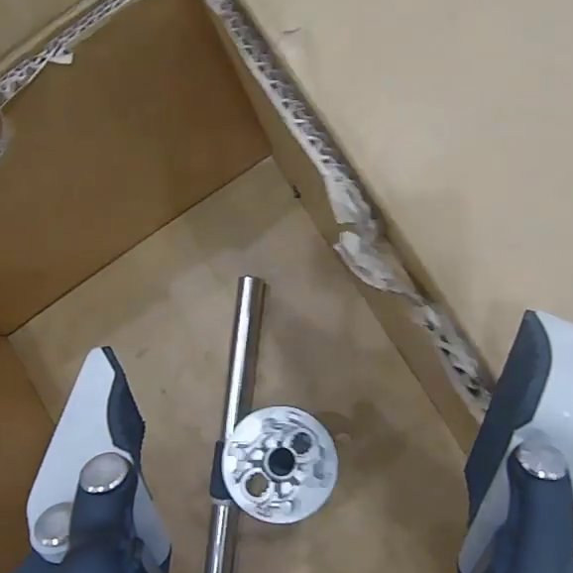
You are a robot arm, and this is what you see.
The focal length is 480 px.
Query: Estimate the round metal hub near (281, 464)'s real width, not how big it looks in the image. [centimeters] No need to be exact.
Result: 6 centimeters
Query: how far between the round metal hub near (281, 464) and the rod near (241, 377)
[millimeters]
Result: 69 millimeters
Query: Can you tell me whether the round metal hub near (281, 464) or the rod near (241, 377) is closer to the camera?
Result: The round metal hub
